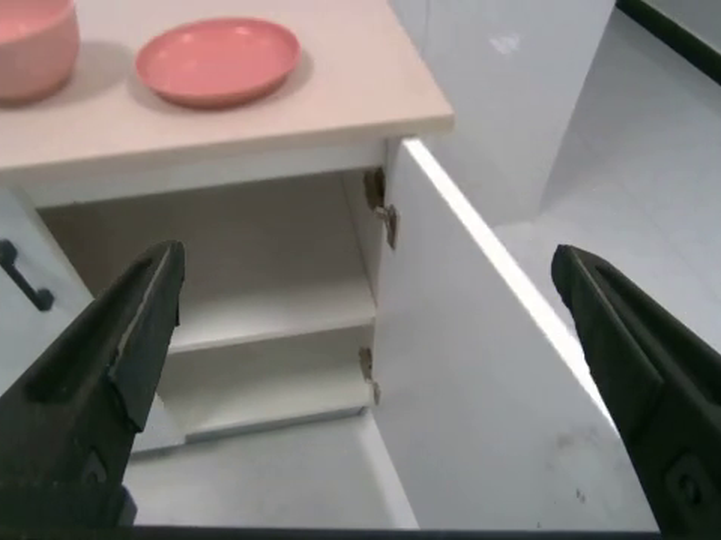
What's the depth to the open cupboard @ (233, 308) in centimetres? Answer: 76 cm.
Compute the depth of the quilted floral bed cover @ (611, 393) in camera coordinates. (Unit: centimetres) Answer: Not in this picture.
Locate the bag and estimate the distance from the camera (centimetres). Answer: Not in frame.
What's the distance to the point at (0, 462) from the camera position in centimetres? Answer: 6 cm.
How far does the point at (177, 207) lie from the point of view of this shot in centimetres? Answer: 88 cm.
